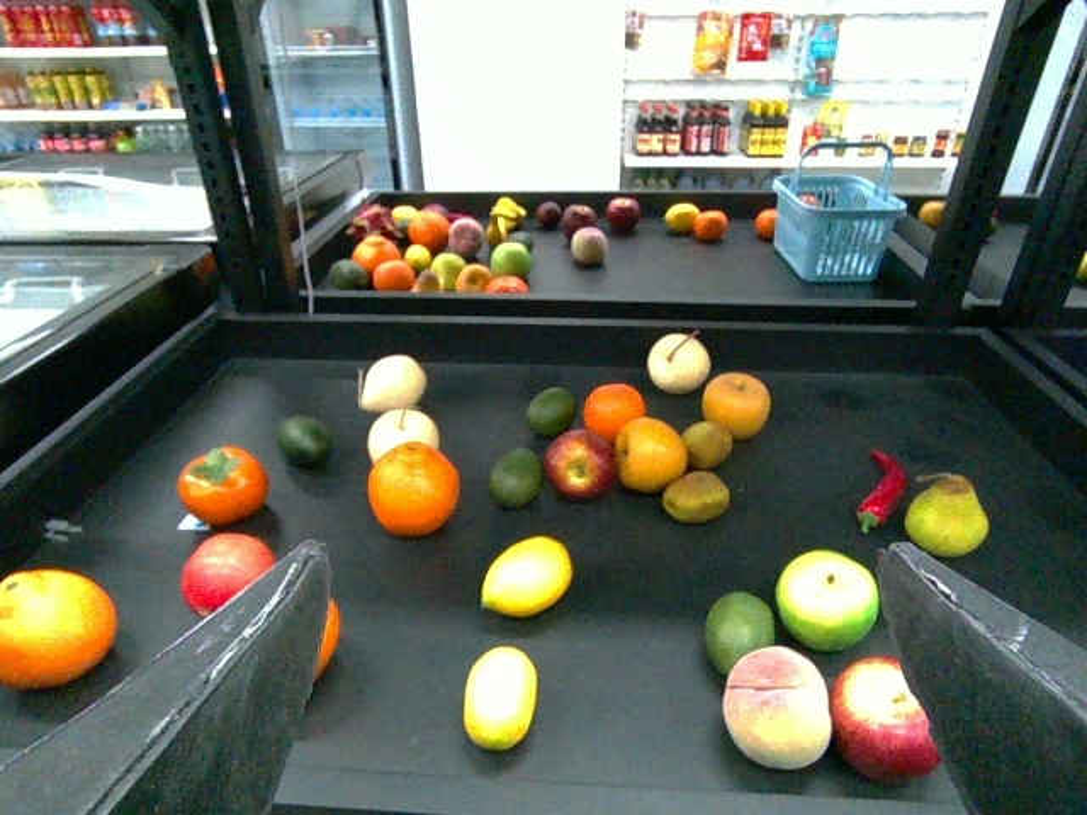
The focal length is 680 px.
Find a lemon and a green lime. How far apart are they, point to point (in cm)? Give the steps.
Lemon: pixel (525, 576), depth ~ 60.8 cm
Green lime: pixel (739, 632), depth ~ 55.8 cm
Difference in the image plane ~ 18.2 cm
Depth difference = 60.8 - 55.8 = 5.0 cm
Straight-line distance = sqrt(difference in the image plane**2 + depth difference**2) = sqrt(18.2**2 + 5.0**2) = 18.9 cm
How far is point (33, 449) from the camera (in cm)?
72.8
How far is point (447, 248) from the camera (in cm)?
151.4
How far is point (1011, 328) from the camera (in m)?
1.036
